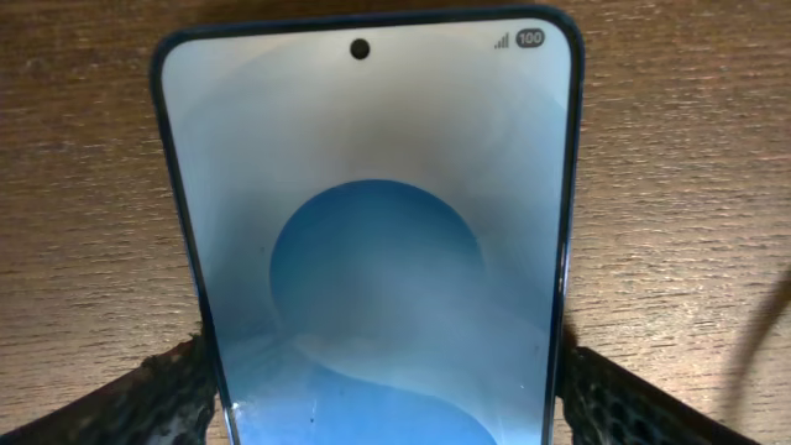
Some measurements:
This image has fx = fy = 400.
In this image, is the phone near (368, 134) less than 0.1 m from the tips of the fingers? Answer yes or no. Yes
